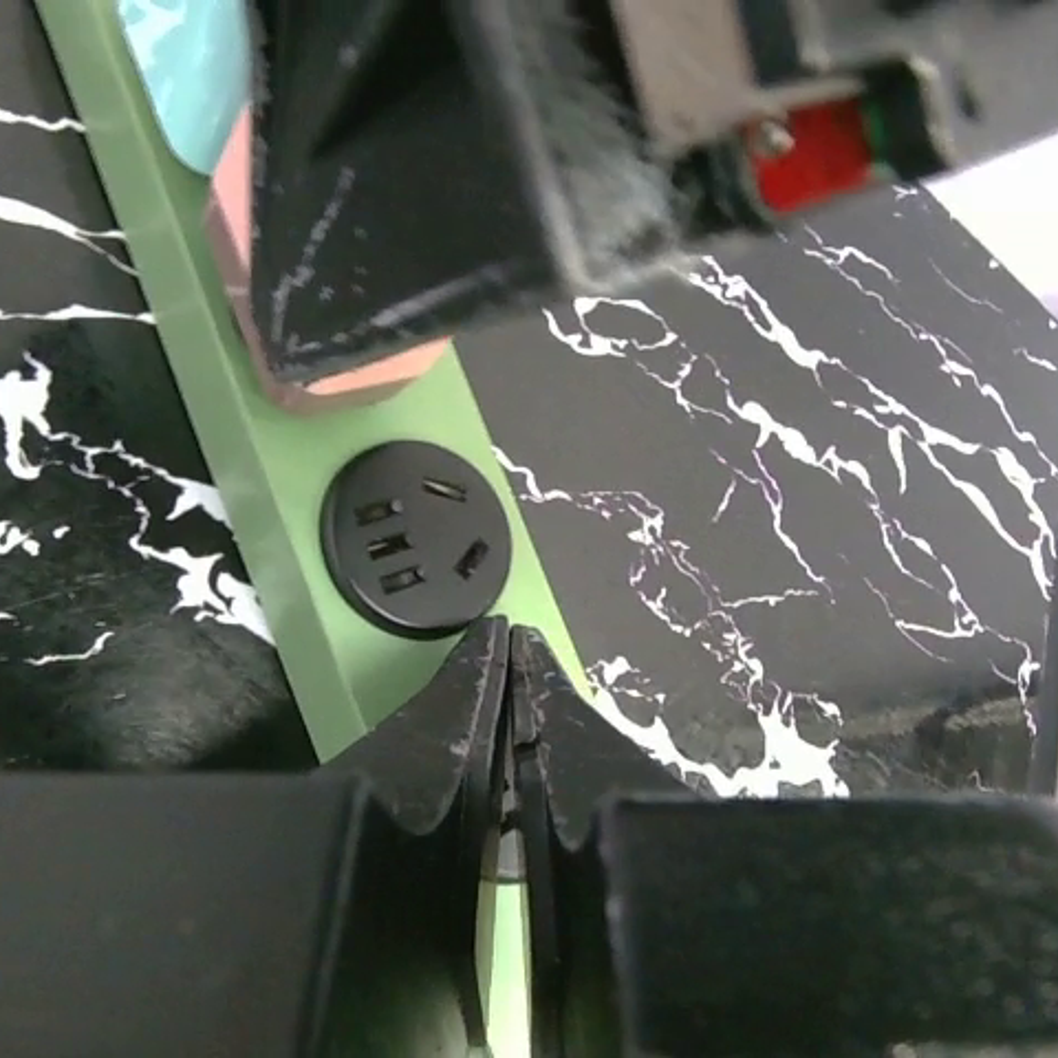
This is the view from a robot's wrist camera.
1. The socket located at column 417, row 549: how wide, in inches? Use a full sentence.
The true width of the socket located at column 417, row 549 is 1.4 inches.
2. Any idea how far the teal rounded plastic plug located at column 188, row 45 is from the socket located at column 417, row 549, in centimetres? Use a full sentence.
The teal rounded plastic plug located at column 188, row 45 and the socket located at column 417, row 549 are 8.6 centimetres apart.
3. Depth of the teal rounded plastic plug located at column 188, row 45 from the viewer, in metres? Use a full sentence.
The teal rounded plastic plug located at column 188, row 45 sits 0.127 metres from the camera.
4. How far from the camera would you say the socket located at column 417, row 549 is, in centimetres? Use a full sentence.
The socket located at column 417, row 549 is at a depth of 15.2 centimetres.
